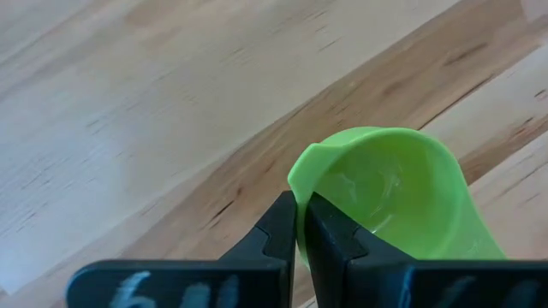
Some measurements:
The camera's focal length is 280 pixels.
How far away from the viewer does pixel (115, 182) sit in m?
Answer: 0.120 m.
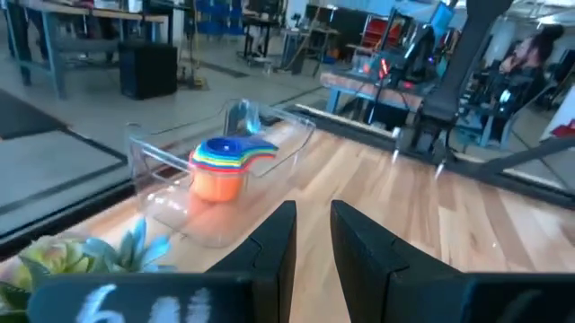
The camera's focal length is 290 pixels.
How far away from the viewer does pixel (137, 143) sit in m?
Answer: 0.316 m.
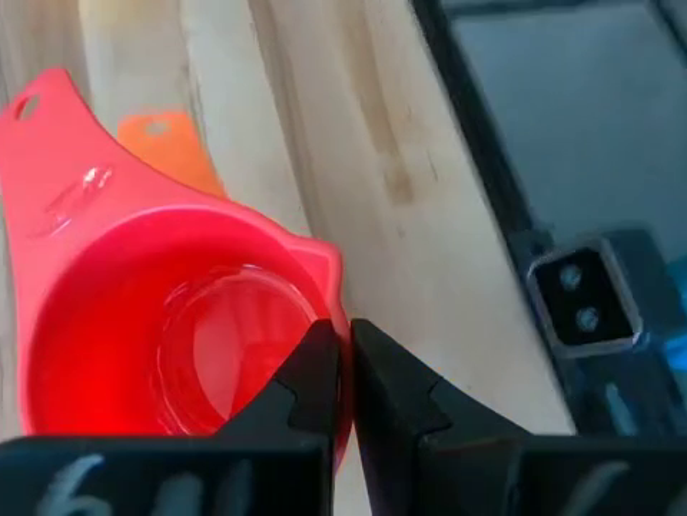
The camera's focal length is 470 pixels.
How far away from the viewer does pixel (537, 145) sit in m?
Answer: 0.268 m.
